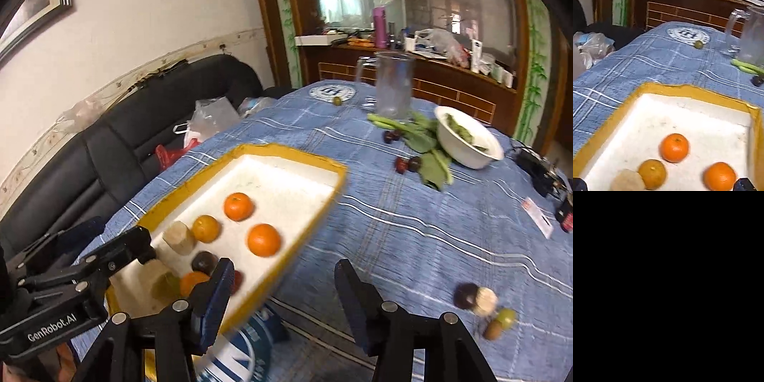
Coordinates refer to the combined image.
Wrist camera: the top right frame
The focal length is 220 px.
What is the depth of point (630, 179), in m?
0.206
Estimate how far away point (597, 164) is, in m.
0.248
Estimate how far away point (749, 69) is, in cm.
47.8
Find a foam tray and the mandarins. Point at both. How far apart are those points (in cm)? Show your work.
Foam tray: at (760, 138), depth ≈ 26.0 cm
Mandarins: at (719, 177), depth ≈ 22.3 cm
Offset in the image plane ≈ 7.5 cm
Depth offset = 26.0 - 22.3 = 3.7 cm
Total distance = √(offset in the image plane² + depth offset²) = √(7.5² + 3.7²) = 8.4 cm
